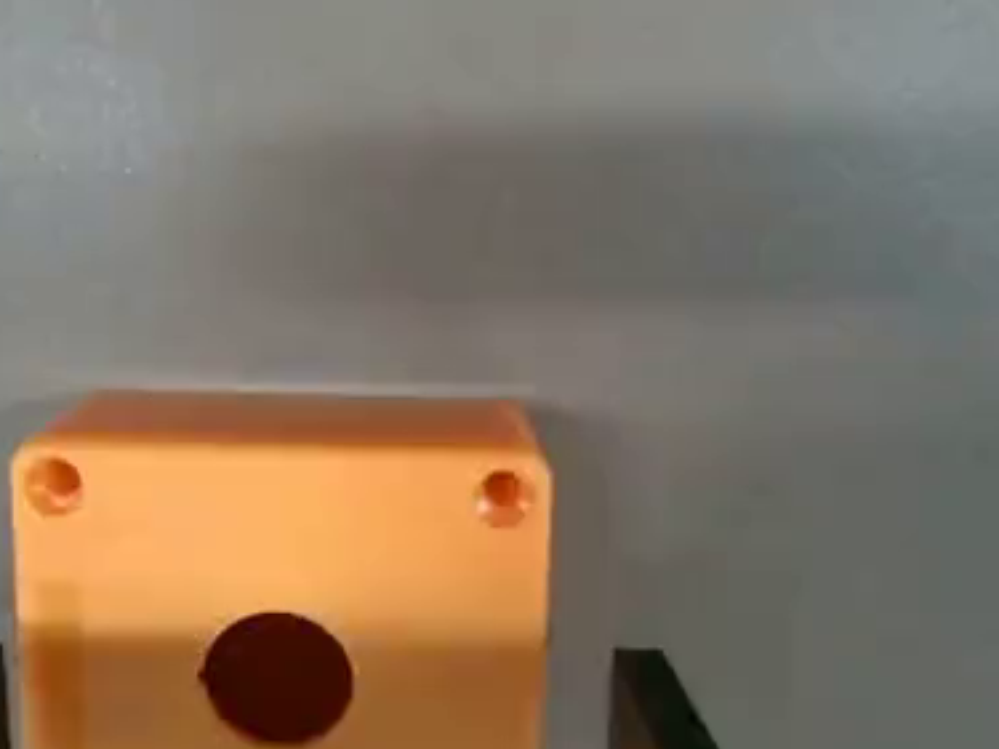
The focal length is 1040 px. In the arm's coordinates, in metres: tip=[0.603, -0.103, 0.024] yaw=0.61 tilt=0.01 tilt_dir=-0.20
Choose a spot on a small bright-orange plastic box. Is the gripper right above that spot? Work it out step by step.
Small bright-orange plastic box: pixel (419, 745)
Spot straight below the gripper: (314, 664)
Gap right in the picture ≈ 0.015 m
Gap up in the picture ≈ -0.010 m
Picture right, in the arm's axes = (cos(yaw), sin(yaw)) = (cos(0.61), sin(0.61)) = (0.820, 0.573)
Picture up, in the arm's axes = (-sin(yaw), cos(yaw)) = (-0.573, 0.820)
Move = gap right * picture right + gap up * picture up = 0.015 * (0.820, 0.573) + (-0.010) * (-0.573, 0.820) = (0.018, 0.000) m
Target = tip + move = (0.603, -0.103) + (0.018, 0.000) = (0.621, -0.103) m
Distance to move = sqrt(0.018^2 + 0.000^2) = 0.018 m
Lined up (within 0.02 m)? 0.018 < 0.02, so yes
